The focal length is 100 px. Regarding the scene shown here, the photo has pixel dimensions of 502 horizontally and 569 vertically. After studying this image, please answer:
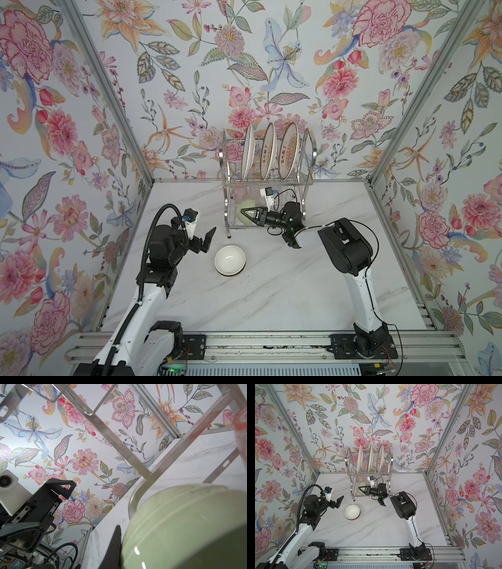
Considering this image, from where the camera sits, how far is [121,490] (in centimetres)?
66.0

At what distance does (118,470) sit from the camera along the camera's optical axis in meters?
0.63

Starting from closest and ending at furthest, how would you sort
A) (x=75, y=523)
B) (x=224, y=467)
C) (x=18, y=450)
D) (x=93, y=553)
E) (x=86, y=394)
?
(x=224, y=467), (x=93, y=553), (x=86, y=394), (x=18, y=450), (x=75, y=523)

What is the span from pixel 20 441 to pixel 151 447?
0.71 meters

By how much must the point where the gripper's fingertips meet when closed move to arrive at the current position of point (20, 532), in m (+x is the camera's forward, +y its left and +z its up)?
(0.082, 0.171, -0.041)

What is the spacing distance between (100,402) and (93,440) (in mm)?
182

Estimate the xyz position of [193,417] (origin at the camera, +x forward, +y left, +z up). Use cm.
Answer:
(41.9, -29.5, 23.4)

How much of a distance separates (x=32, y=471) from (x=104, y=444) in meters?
0.42

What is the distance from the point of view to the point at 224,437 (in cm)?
29.2

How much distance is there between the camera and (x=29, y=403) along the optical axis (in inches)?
19.73

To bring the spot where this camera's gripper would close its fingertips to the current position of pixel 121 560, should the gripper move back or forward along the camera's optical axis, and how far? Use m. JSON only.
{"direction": "back", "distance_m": 0.035}

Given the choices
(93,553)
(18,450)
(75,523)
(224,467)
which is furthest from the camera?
(75,523)

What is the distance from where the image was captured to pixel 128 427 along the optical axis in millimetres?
572

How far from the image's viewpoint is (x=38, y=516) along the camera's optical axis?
0.24 m

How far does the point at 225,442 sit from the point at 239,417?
21.2 centimetres

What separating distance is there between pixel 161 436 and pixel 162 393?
206 mm

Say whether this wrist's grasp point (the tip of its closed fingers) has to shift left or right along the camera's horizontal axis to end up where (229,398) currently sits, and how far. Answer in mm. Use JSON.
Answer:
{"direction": "right", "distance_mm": 148}

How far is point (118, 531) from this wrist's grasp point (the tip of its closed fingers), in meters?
0.01

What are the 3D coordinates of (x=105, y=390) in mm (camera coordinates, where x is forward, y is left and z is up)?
(516, 91, 414)

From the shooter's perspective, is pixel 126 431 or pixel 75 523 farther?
pixel 75 523

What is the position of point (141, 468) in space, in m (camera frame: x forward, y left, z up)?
(0.147, -0.026, 0.012)

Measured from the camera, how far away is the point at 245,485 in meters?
0.19

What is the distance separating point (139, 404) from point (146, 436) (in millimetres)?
161

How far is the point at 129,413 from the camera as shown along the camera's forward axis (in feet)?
1.82

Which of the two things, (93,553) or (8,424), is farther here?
(8,424)

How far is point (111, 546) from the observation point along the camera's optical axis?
0.07m

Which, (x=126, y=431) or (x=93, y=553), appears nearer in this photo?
(x=93, y=553)
